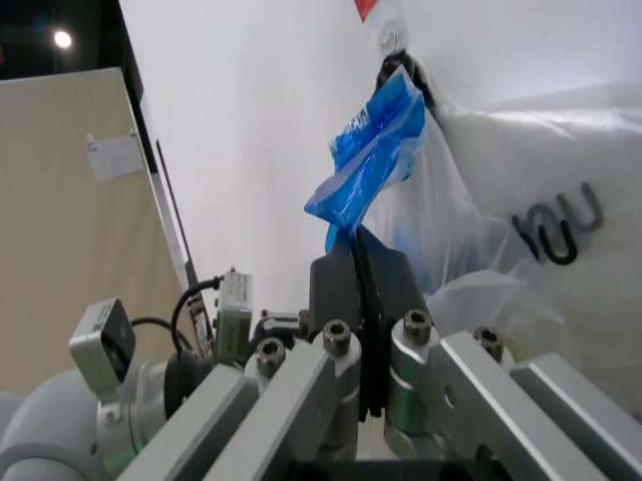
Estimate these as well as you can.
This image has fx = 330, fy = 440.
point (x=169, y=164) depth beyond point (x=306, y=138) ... 463 millimetres.
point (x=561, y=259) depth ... 266 millimetres.
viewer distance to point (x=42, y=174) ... 1852 millimetres.
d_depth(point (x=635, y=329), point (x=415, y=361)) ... 154 millimetres.
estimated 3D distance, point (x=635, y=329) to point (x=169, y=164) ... 1022 millimetres.
